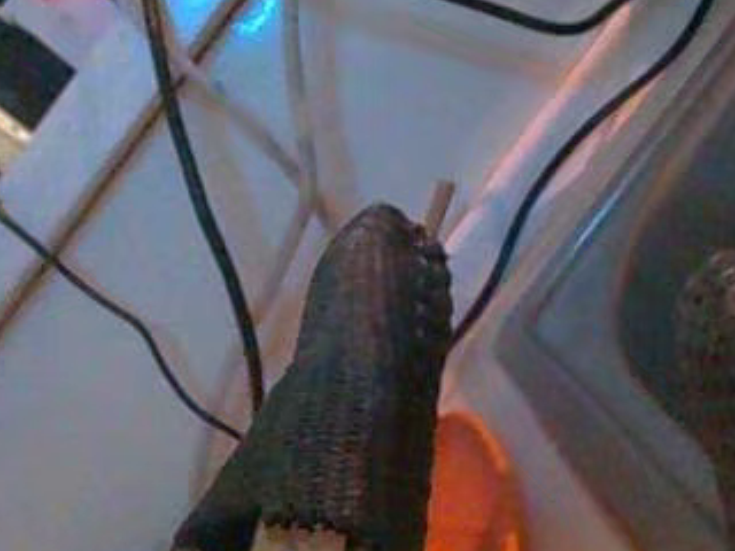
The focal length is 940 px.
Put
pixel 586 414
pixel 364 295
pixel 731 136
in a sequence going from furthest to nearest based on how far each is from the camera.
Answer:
pixel 731 136
pixel 586 414
pixel 364 295

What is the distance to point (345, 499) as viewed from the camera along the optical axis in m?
0.07

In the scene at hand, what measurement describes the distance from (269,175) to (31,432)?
18.0 cm

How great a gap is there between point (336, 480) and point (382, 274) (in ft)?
0.09

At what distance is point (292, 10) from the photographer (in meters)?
0.46

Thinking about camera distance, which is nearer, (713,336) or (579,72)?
(713,336)

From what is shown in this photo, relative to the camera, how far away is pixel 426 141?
47.3 centimetres

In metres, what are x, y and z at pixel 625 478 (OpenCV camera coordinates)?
(0.078, 0.062, 0.275)

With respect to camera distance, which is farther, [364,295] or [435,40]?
[435,40]

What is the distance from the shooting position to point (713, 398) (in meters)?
0.09

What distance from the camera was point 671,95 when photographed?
1.423 ft

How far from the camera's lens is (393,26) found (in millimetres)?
461

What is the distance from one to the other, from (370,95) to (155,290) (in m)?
0.14

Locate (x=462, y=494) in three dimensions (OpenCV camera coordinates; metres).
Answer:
(0.033, 0.077, 0.326)

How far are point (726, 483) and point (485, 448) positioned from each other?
250 mm

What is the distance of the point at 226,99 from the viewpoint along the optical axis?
1.532ft

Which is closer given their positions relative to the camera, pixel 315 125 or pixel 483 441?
pixel 483 441

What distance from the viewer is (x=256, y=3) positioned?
0.46 metres

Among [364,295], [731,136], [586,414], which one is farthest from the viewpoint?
[731,136]

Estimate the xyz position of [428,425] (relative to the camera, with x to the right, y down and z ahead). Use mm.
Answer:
(5, 13, 81)

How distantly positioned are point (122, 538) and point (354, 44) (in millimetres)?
280

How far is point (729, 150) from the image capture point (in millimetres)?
384

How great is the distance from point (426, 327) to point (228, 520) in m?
0.03
